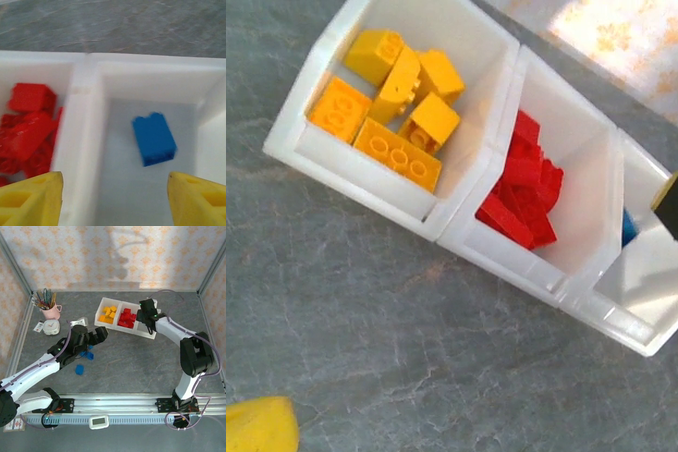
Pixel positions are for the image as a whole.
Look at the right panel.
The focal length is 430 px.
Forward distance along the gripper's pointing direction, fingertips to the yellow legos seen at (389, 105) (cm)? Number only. 26.0
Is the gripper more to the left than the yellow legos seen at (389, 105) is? Nope
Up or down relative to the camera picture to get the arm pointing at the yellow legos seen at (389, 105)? up
